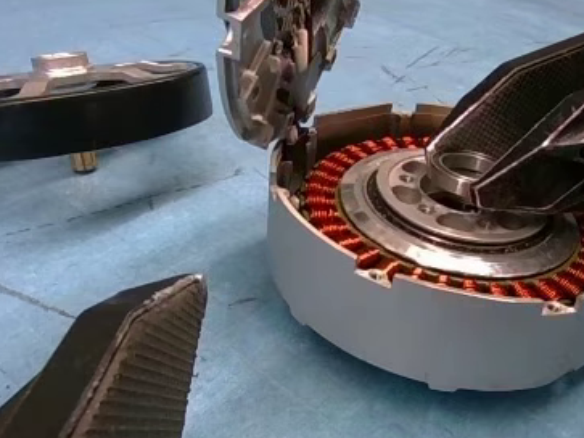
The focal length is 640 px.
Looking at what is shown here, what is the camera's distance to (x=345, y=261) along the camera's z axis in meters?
0.120

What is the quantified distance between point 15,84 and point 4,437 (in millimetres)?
148

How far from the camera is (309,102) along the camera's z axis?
0.504 feet

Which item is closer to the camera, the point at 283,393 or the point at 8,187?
the point at 283,393

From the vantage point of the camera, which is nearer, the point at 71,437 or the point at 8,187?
the point at 71,437

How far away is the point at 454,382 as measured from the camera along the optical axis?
121 mm

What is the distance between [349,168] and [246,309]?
43 mm

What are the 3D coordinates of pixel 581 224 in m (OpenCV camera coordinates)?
(0.068, 0.001, 0.143)

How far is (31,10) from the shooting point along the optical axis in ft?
1.090

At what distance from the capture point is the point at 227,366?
0.140m

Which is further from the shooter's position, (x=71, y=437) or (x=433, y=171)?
(x=433, y=171)

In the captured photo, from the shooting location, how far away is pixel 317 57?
0.147 meters

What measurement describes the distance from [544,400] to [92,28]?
0.887ft

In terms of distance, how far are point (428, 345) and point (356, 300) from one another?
0.016 metres

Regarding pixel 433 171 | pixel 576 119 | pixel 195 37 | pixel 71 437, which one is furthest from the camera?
pixel 195 37

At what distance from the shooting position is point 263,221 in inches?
7.44

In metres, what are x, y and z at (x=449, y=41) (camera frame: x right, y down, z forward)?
(0.088, -0.099, 0.350)

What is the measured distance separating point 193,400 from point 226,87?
63 millimetres

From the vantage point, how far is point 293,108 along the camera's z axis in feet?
0.474

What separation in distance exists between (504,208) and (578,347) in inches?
1.30

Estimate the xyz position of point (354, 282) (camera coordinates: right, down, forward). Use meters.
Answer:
(0.012, 0.012, 0.120)

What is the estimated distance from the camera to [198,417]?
128 mm

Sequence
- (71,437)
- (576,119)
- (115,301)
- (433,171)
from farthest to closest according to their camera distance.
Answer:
(433,171)
(576,119)
(115,301)
(71,437)
